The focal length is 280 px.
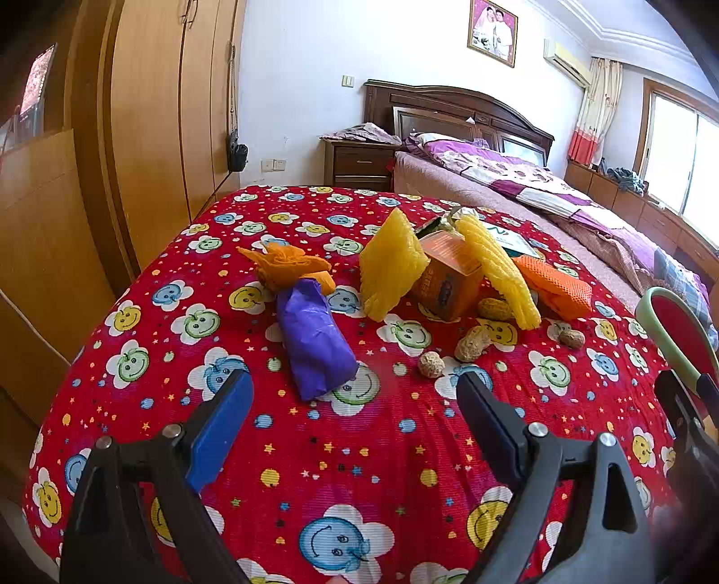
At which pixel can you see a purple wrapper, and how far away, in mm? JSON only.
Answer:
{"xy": [315, 342], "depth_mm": 143}

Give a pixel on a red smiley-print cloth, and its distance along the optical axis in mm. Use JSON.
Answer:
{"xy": [342, 449], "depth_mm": 116}

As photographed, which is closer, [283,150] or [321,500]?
[321,500]

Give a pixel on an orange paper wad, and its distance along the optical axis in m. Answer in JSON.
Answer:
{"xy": [288, 265], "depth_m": 0.158}

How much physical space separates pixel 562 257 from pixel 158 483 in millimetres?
460

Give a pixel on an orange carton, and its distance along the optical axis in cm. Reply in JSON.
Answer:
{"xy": [450, 279], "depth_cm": 18.0}

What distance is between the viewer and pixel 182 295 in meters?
0.193

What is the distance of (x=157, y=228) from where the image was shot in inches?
20.90

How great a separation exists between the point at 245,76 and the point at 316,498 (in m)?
2.132

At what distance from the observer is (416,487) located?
101 mm

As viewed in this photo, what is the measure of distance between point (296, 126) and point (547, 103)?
2.582 metres

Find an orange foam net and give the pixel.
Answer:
(557, 283)

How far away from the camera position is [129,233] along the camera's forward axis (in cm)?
39.9

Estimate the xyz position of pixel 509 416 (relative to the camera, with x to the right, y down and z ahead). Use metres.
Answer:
(0.050, 0.039, 0.074)

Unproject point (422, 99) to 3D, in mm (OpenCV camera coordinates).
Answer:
(508, -1517, 1682)

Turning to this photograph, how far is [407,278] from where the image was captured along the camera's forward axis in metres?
0.167

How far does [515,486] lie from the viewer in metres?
0.053

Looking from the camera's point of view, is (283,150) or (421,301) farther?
(283,150)

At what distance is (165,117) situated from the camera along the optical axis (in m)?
0.476

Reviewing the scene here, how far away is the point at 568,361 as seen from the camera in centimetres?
16.3

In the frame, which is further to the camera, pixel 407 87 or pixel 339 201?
pixel 407 87

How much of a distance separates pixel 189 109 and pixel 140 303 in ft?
2.785
